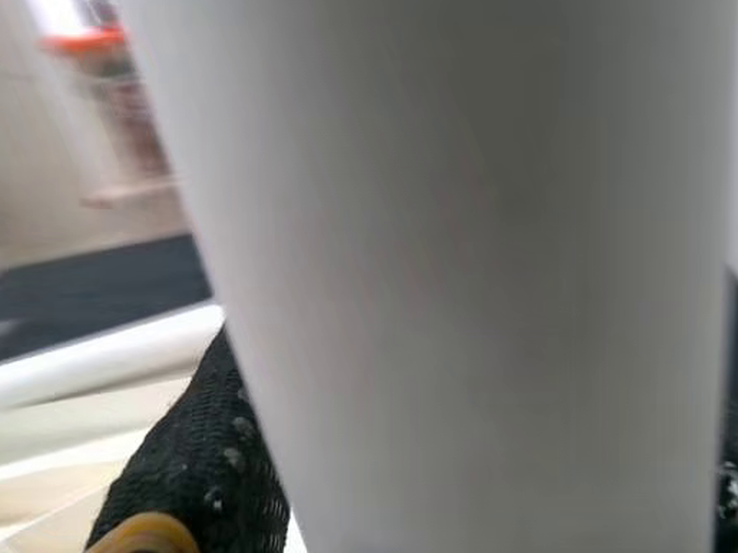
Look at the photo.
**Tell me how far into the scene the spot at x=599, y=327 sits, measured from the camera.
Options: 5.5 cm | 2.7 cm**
5.5 cm

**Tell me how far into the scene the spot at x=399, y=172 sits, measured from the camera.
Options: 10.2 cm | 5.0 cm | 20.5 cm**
5.0 cm

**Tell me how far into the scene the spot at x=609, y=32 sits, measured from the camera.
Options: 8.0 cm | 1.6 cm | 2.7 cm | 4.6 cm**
4.6 cm

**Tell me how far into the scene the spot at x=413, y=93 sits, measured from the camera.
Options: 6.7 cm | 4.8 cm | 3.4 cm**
4.8 cm

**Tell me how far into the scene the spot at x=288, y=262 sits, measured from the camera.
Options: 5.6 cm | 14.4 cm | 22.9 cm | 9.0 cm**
5.6 cm

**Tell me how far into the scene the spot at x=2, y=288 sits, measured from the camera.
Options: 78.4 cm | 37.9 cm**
78.4 cm

